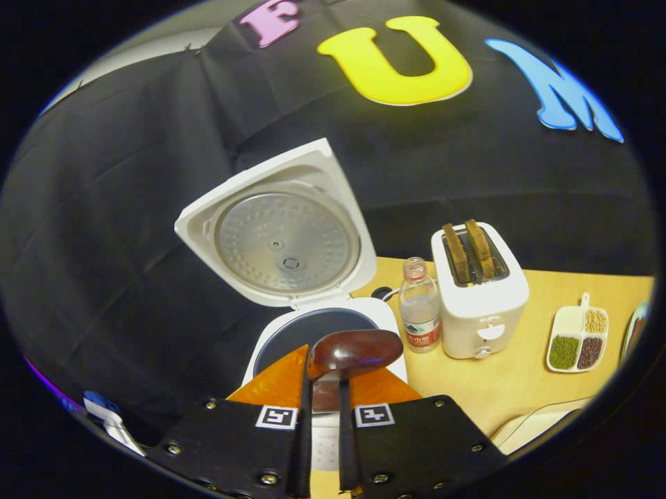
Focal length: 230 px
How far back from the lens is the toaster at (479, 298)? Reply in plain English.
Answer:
Depth: 22.5 centimeters.
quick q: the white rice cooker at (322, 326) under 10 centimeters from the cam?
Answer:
no
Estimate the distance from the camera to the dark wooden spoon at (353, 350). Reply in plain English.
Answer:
Somewhere near 8.0 centimeters.
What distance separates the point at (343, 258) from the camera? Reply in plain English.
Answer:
It's 29.1 centimeters away.
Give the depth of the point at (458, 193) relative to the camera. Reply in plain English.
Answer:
It's roughly 43.2 centimeters from the lens.
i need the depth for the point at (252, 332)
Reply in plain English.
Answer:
About 100.2 centimeters from the camera.
